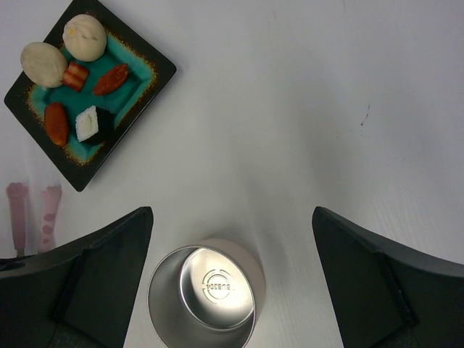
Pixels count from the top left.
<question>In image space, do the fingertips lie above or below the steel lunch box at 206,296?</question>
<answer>above</answer>
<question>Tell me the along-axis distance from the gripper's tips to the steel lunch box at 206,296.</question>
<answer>approximately 0.027 m</answer>
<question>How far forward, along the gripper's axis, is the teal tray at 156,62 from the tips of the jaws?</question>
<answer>approximately 0.260 m</answer>
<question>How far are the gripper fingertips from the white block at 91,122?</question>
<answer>approximately 0.287 m</answer>
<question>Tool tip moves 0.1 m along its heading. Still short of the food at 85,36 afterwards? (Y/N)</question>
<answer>Y</answer>
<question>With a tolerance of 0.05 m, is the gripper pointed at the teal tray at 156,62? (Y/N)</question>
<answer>N</answer>
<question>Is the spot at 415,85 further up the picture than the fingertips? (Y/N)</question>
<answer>Y</answer>
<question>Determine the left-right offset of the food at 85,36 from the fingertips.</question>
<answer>0.191 m to the left</answer>
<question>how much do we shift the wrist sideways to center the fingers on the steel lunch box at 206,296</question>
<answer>0.031 m to the left</answer>
